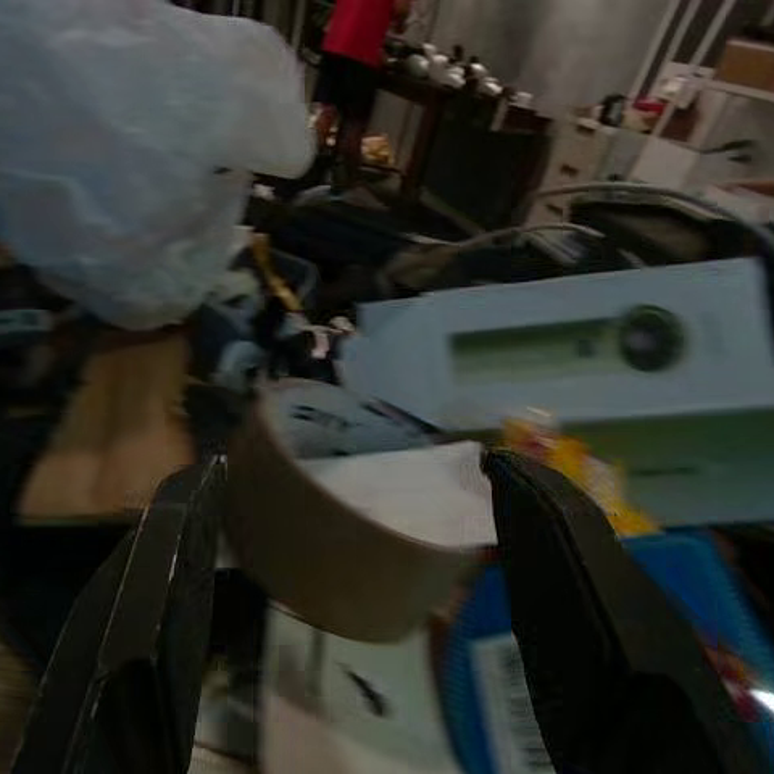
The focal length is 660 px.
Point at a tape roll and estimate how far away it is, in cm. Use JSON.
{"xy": [337, 532], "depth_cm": 16.8}
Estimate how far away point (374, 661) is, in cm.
17.7
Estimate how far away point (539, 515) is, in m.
0.087
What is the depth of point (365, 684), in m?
0.170
